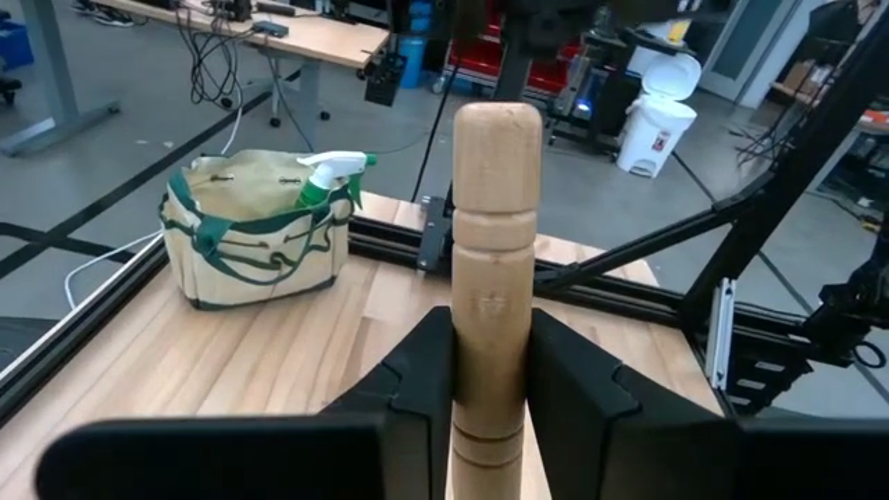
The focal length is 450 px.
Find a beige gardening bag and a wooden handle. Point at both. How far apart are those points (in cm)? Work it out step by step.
Beige gardening bag: pixel (257, 250), depth ≈ 44.6 cm
Wooden handle: pixel (497, 132), depth ≈ 8.3 cm
Offset across the image ≈ 20.0 cm
Depth offset = 44.6 − 8.3 = 36.3 cm
Straight-line distance = √(offset across the image² + depth offset²) = √(20.0² + 36.3²) = 41.4 cm
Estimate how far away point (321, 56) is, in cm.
168.8
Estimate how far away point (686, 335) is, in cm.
68.0
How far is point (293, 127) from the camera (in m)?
2.937
